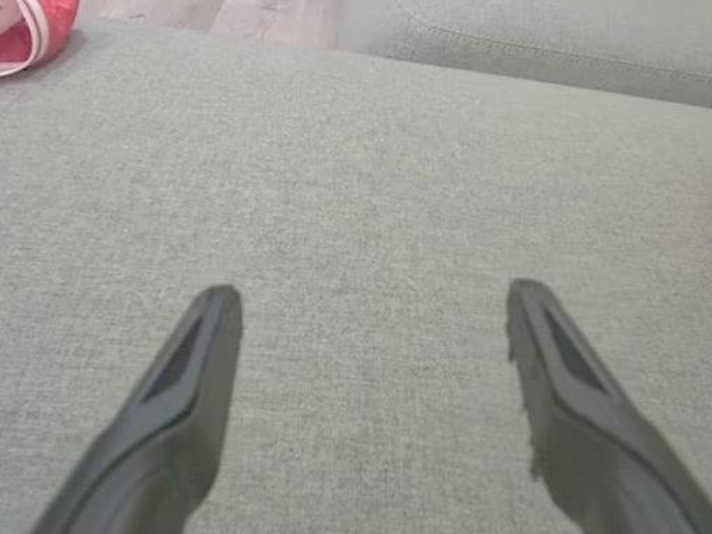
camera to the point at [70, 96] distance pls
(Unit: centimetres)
35.2
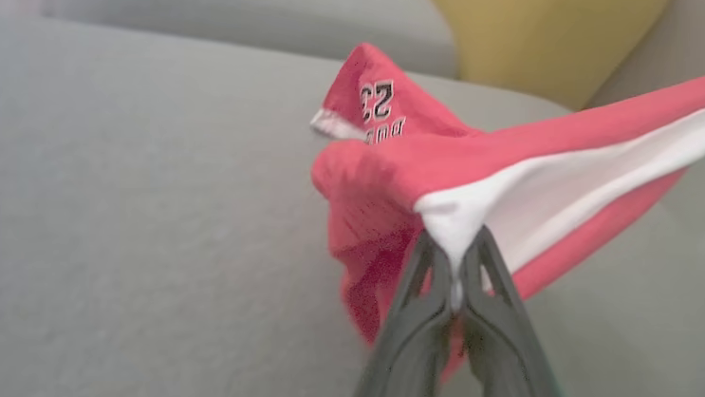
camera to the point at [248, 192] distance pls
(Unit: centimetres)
36.1
